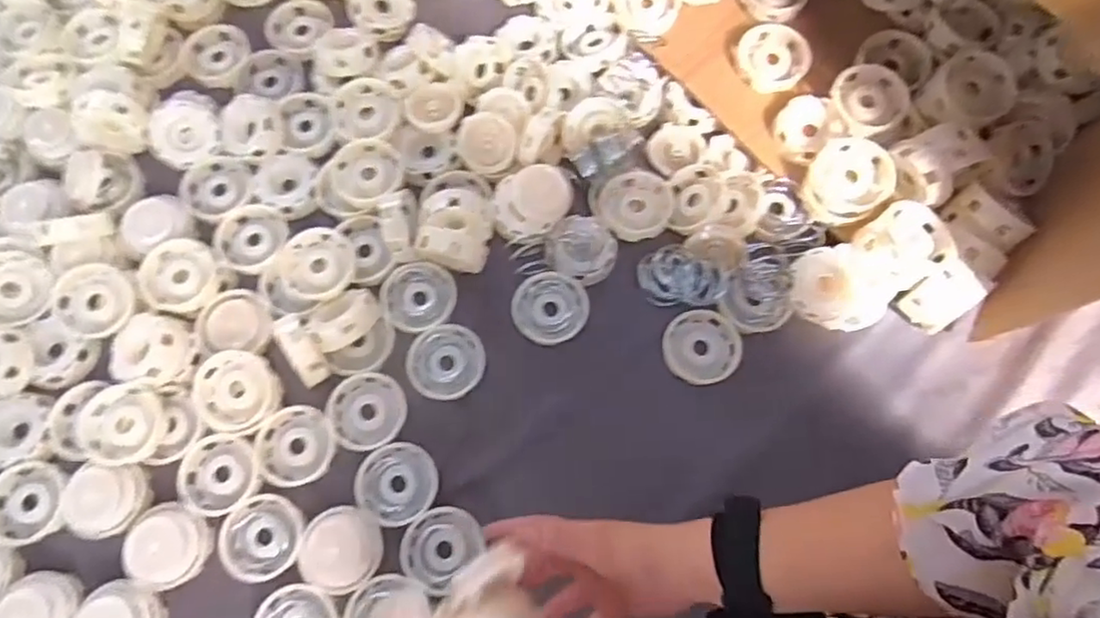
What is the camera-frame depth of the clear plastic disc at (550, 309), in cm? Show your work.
Edges: (510, 308), (590, 308)
True size parallel to the image plane: about 6.8 cm
Apparent size = 590 - 510 = 80 px
Focal length: about 640 px
Distance = focal length * true size / apparent size = 640 * 6.8 / 80 = 54.4 cm
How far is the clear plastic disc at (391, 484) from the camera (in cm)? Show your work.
Edges: (354, 484), (439, 484)
True size parallel to the image plane: about 6.8 cm
Apparent size = 439 - 354 = 85 px
Distance = focal length * true size / apparent size = 640 * 6.8 / 85 = 51.2 cm
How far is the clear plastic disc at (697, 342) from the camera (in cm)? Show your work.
Edges: (661, 347), (742, 347)
True size parallel to the image plane: about 6.8 cm
Apparent size = 742 - 661 = 81 px
Distance = focal length * true size / apparent size = 640 * 6.8 / 81 = 53.7 cm
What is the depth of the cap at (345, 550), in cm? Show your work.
Edges: (341, 505), (341, 595)
True size parallel to the image plane: about 6.8 cm
Apparent size = 595 - 505 = 90 px
Distance = focal length * true size / apparent size = 640 * 6.8 / 90 = 48.4 cm
